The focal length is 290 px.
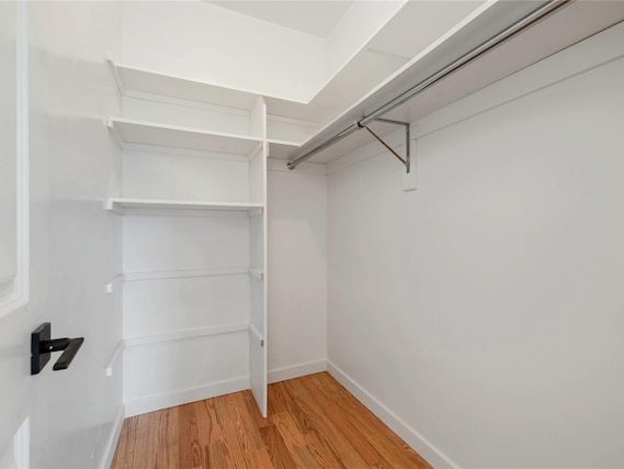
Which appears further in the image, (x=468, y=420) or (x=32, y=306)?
(x=468, y=420)

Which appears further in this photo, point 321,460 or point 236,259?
point 236,259

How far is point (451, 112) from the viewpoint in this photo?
1.41 metres

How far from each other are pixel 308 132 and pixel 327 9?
2.97 ft

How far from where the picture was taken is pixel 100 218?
148 cm

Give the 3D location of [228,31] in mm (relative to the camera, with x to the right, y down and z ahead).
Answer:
(-633, -1557, 2251)

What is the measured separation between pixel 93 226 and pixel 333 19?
227 cm

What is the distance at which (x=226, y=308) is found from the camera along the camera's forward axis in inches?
90.0

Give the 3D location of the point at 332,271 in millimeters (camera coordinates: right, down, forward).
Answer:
(190, 328, 2537)

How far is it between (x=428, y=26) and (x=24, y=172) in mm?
1684

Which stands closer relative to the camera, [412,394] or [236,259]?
[412,394]

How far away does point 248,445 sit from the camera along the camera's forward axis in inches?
68.1

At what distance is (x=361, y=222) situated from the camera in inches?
84.7

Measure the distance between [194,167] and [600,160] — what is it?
222cm

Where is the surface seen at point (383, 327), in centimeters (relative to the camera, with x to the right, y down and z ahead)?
(49, 63, 194)

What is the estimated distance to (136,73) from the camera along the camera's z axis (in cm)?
176

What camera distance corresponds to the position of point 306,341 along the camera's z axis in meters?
2.56

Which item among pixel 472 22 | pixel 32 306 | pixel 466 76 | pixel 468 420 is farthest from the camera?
pixel 468 420

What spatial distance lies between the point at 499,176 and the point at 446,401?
3.79 feet

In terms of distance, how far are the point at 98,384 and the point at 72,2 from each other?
1.58m

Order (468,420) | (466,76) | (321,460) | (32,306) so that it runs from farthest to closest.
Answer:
1. (321,460)
2. (468,420)
3. (466,76)
4. (32,306)

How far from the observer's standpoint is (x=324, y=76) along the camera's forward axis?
2593 mm

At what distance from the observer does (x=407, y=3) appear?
1.23m
